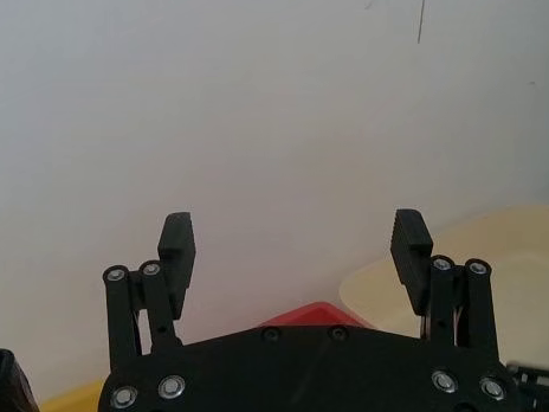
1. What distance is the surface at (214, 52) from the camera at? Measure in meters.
0.410 meters
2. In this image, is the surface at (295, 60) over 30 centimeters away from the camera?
yes
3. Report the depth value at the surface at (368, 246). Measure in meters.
0.594 meters
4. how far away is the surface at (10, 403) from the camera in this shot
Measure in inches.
10.2 inches
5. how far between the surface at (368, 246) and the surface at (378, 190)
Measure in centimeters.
7.8 centimeters
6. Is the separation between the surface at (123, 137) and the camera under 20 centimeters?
no
